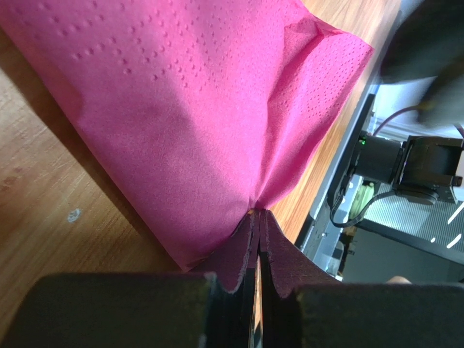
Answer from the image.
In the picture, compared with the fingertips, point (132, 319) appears lower.
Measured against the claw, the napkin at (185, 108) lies left.
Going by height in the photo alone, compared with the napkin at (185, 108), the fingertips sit lower.
